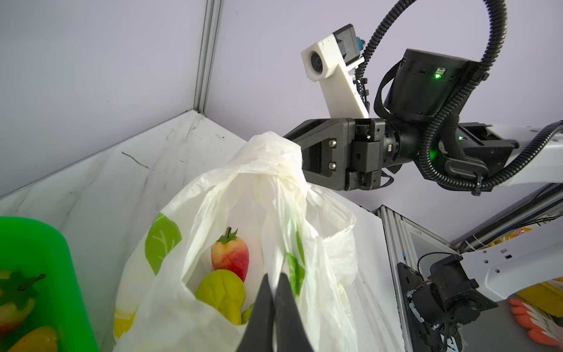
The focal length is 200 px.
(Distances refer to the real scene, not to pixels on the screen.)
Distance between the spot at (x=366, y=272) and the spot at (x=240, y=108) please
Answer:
Straight line: 57.5 centimeters.
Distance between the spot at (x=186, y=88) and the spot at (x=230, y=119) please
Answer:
Straight line: 16.0 centimeters.
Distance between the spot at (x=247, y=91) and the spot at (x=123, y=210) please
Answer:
Straight line: 45.3 centimeters.
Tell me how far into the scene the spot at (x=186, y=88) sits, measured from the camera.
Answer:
It's about 61.3 centimeters away.
